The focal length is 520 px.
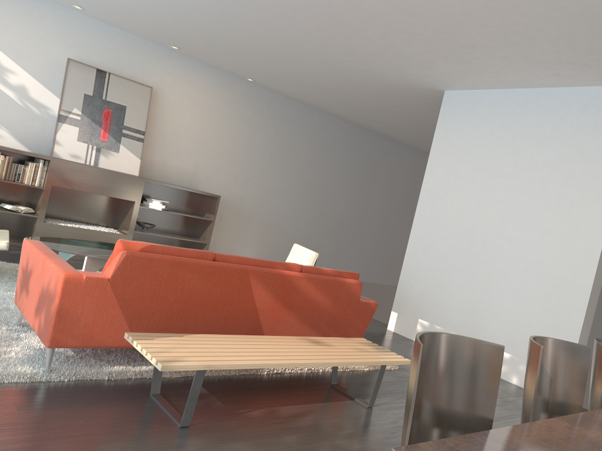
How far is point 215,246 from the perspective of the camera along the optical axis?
353 inches

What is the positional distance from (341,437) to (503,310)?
125 inches

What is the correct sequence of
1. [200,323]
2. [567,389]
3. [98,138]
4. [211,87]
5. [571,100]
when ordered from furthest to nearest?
[211,87], [98,138], [571,100], [200,323], [567,389]

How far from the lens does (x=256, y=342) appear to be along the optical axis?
11.0ft

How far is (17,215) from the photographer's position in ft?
22.4

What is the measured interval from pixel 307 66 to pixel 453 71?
204cm

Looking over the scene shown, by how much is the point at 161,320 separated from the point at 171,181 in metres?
5.30

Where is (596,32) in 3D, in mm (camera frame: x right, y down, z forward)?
(2324, -1483, 4101)

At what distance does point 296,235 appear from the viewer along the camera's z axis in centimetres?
1006

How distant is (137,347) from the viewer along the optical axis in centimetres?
279

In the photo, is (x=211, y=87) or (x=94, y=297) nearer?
(x=94, y=297)

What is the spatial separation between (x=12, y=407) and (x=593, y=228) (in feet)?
16.4

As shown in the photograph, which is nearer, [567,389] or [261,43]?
[567,389]

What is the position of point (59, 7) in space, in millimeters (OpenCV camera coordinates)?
(-3187, -2817, 6867)

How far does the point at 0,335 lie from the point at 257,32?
13.9 feet

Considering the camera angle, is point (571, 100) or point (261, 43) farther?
point (261, 43)

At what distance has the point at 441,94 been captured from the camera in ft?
22.5

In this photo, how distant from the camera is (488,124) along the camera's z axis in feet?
20.0

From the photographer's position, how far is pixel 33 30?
673cm

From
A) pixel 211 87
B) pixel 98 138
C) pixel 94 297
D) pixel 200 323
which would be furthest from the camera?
pixel 211 87

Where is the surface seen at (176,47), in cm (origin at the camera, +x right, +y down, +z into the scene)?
(-184, -255, 768)

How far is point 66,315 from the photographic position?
9.45ft

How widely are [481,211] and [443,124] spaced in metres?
1.30
